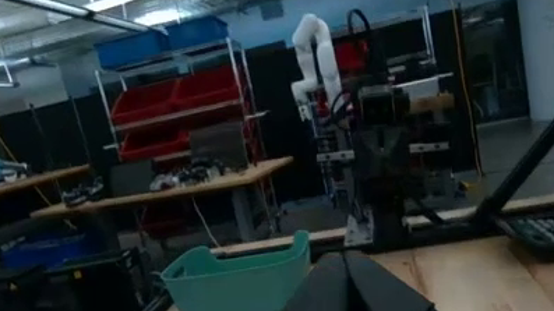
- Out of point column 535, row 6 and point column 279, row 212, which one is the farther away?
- Point column 535, row 6
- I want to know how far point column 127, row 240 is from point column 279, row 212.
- 1.32 meters
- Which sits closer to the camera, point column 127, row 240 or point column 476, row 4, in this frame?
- Point column 127, row 240
